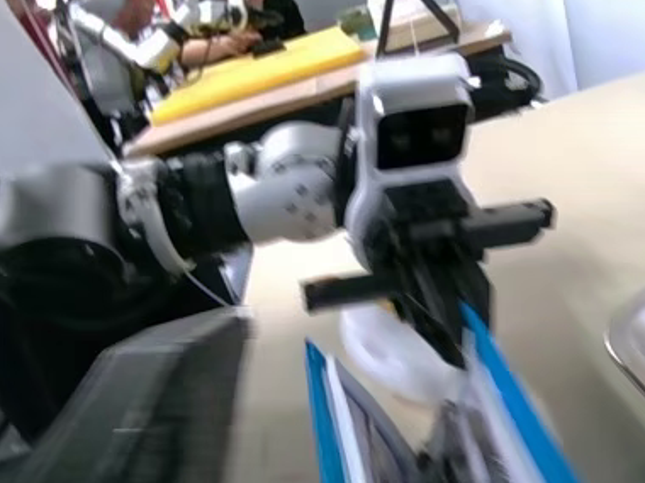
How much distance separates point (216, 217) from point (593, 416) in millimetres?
226

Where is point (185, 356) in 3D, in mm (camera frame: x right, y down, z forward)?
(-15, 13, 75)

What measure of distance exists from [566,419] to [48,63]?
775 mm

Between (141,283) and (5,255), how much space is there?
0.071 meters

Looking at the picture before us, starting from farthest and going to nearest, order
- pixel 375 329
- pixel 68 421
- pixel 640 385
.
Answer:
pixel 375 329 → pixel 640 385 → pixel 68 421

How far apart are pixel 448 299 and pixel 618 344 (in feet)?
0.278

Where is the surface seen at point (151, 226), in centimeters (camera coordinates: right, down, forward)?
(-9.3, -0.8, 38.1)

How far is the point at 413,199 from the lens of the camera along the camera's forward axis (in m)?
0.297

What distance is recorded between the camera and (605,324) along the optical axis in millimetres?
332

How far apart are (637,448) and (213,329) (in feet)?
0.734

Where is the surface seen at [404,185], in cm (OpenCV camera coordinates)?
(3.8, -2.5, 30.4)

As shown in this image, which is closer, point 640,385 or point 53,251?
point 640,385

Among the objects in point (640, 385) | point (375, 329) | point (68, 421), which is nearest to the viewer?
point (68, 421)

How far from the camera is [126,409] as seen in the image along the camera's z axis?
0.215 ft

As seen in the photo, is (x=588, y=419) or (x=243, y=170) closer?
(x=588, y=419)

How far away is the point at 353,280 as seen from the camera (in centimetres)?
31.0

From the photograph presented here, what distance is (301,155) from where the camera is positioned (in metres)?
0.373

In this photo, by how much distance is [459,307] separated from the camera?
10.30 inches

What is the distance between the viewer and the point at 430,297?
270 mm

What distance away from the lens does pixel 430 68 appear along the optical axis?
0.922ft

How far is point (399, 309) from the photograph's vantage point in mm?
311

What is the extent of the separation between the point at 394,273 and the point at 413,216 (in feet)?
0.095

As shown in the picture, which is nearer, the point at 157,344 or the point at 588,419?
the point at 157,344
